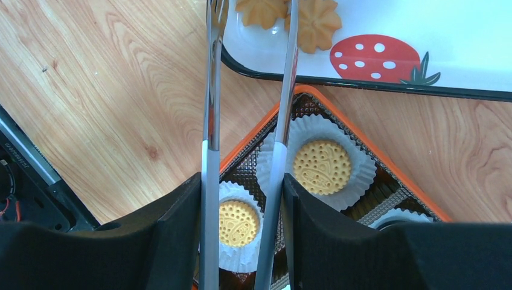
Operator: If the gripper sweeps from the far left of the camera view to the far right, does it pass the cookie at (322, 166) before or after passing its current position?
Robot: after
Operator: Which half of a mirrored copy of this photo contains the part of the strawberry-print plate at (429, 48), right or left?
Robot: left
